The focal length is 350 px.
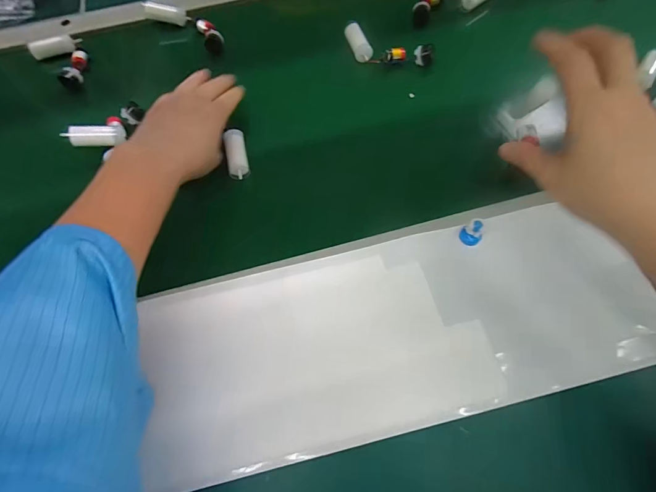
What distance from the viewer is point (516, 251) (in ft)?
1.006

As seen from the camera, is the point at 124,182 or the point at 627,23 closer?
the point at 124,182

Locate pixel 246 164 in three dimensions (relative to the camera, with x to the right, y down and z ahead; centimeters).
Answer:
(-8.5, -8.5, 36.7)

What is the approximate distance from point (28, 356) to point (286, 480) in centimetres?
23.8

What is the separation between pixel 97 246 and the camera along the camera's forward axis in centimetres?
21.6

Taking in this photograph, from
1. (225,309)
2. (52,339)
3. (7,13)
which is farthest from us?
(7,13)

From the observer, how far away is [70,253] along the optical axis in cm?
20.5

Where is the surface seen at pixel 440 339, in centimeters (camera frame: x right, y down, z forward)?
(9.0, 7.5, 28.3)

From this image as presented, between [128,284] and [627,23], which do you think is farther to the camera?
[627,23]

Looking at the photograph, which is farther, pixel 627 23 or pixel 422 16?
pixel 627 23

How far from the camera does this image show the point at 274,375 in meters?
0.277

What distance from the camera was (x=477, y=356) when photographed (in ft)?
0.918

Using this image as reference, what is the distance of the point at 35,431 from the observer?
0.511ft

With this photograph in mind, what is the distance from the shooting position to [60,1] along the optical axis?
1.702 feet

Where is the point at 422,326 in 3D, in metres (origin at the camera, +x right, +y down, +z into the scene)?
(0.077, 0.065, 0.287)

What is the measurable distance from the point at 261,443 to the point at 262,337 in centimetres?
7.6

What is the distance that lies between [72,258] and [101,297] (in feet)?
0.092

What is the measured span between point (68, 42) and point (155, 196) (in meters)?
0.369

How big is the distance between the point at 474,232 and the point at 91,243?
289 millimetres

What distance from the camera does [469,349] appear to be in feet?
0.923

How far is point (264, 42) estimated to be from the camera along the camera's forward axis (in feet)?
1.639

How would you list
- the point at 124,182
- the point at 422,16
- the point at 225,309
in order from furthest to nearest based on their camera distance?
1. the point at 422,16
2. the point at 225,309
3. the point at 124,182
